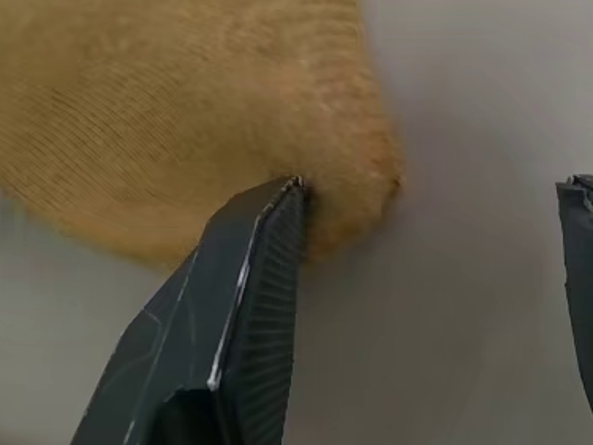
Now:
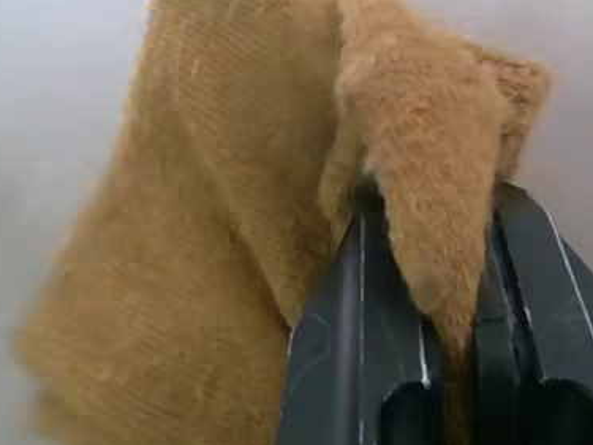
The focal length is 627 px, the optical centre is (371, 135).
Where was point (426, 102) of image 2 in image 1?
moved
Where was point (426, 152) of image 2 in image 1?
moved
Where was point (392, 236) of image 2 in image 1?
moved
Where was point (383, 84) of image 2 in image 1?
moved
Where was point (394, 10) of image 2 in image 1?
moved
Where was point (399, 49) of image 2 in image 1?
moved
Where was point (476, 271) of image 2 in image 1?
moved
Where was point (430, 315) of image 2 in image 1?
moved
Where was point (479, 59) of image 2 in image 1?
moved
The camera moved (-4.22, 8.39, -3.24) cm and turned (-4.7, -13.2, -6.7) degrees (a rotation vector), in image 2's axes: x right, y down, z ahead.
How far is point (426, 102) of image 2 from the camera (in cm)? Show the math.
Same point in image 1: it moved, so can't triangulate
Estimated depth ≈ 7.1 cm
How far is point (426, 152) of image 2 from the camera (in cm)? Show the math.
Same point in image 1: it moved, so can't triangulate
Estimated depth ≈ 6.7 cm
